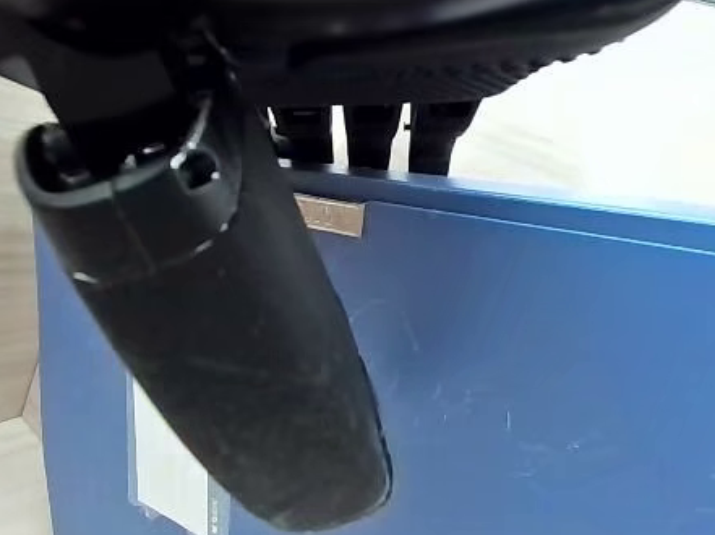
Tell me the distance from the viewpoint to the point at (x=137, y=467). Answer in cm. 20.2 cm
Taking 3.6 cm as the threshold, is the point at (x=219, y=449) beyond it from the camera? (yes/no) yes
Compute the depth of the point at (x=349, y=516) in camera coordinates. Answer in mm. 93 mm
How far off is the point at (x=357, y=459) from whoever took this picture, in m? 0.087 m
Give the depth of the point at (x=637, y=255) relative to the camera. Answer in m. 0.101 m
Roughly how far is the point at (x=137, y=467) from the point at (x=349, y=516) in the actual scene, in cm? 14.5 cm
